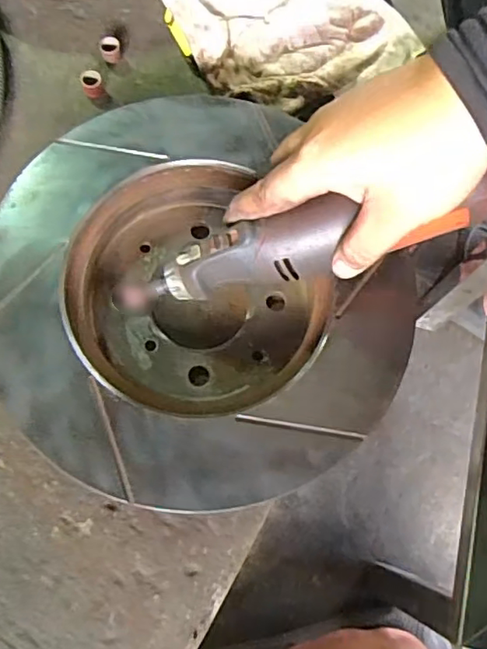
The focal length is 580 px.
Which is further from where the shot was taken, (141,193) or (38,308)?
(141,193)

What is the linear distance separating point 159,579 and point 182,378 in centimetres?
11.6

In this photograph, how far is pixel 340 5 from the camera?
1.429ft

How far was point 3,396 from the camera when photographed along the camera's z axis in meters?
0.316

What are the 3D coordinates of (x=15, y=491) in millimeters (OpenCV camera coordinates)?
(-135, 99, 342)

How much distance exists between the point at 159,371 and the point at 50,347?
0.071 metres

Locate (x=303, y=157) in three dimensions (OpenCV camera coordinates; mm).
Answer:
(28, -77, 266)

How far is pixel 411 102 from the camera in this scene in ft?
0.807

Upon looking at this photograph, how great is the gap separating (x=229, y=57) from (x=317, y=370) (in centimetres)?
25.1

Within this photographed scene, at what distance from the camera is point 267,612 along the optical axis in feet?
1.764

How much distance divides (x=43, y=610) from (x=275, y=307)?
22.5 cm

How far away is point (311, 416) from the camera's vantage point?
1.058 feet

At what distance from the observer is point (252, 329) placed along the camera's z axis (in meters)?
0.373

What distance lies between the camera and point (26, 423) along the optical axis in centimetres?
31.0

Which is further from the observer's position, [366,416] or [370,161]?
[366,416]

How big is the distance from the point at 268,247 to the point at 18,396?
15.8cm

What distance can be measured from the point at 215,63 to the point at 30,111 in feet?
0.460

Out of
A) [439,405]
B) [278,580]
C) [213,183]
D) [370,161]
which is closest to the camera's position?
[370,161]

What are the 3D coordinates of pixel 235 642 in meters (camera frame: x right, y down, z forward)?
(-0.007, 0.285, 0.525)

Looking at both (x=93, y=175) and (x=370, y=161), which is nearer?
(x=370, y=161)

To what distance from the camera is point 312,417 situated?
1.058 ft

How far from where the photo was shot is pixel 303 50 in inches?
16.78

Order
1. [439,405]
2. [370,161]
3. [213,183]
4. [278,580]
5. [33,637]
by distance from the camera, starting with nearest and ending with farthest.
[370,161] < [33,637] < [213,183] < [278,580] < [439,405]
